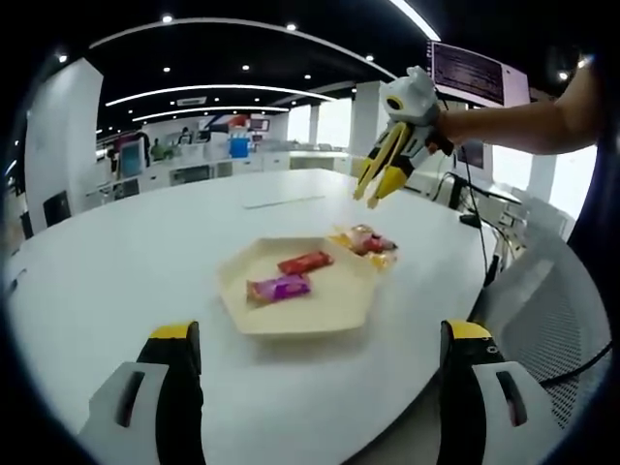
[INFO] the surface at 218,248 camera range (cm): 36.4
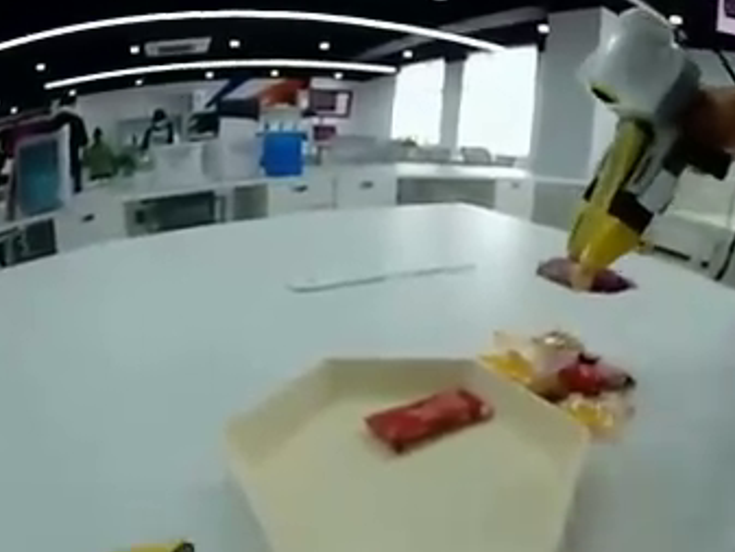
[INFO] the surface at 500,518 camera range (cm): 21.9
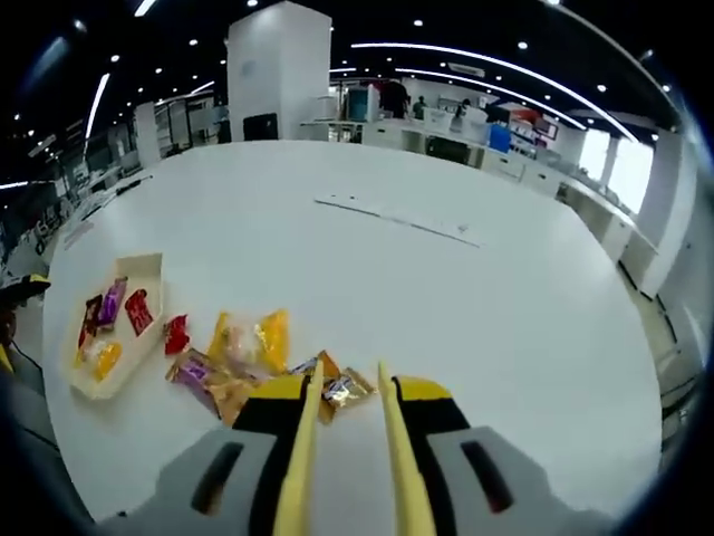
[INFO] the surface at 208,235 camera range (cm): 31.7
